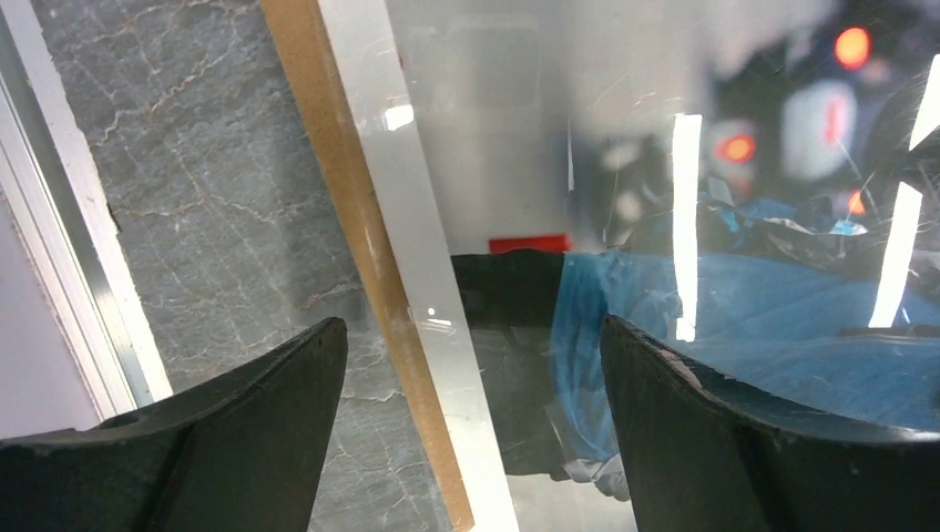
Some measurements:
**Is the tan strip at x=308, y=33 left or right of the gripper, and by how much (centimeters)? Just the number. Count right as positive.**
-4.1

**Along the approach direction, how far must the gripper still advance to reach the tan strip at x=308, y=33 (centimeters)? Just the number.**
4.5

